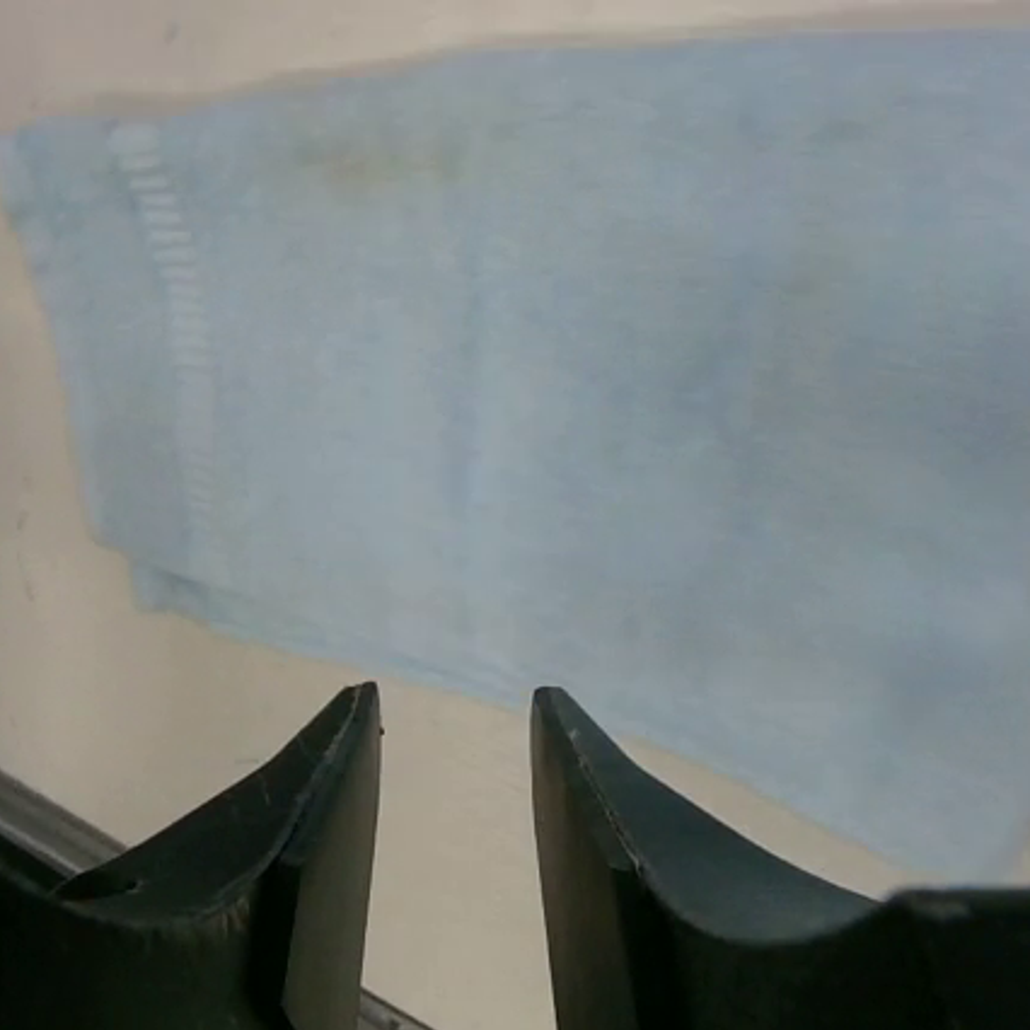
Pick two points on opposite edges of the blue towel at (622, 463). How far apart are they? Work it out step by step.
Physical size ≈ 18.9 cm
Edges: (603, 47), (635, 733)
Apparent size = sqrt((635 - 603)^2 + (733 - 47)^2) = 687 px
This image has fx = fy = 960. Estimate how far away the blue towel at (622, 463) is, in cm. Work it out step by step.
Depth = focal length * physical size / apparent size = 960 * 18.9 / 687 = 26.4 cm
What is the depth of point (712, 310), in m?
0.244
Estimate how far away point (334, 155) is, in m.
0.287
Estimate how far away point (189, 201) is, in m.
0.322
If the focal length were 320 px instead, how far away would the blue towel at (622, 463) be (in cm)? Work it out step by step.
Depth = focal length * physical size / apparent size = 320 * 18.9 / 687 = 8.8 cm
